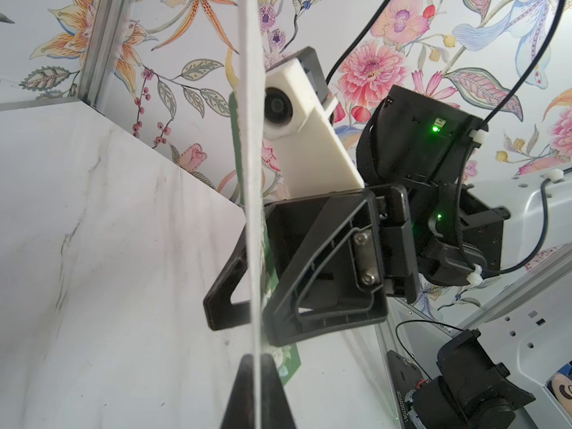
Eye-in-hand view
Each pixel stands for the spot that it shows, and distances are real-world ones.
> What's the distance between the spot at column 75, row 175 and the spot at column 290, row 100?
Estimated: 38.6 cm.
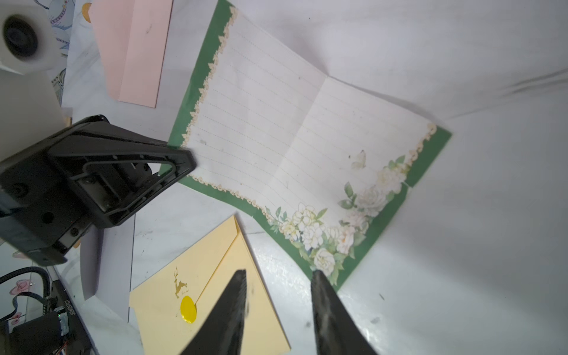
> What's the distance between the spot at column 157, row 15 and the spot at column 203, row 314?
Estimated: 35.5 cm.
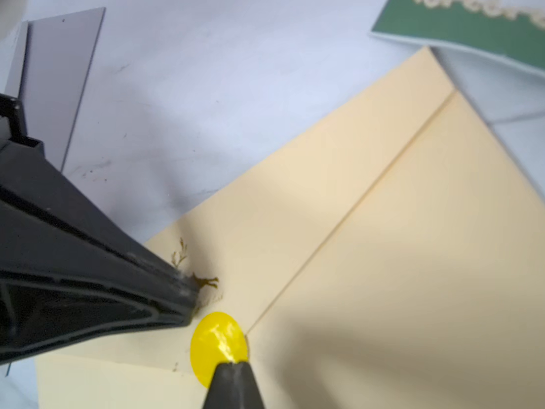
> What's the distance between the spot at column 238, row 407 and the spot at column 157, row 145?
Estimated: 11.4 cm.
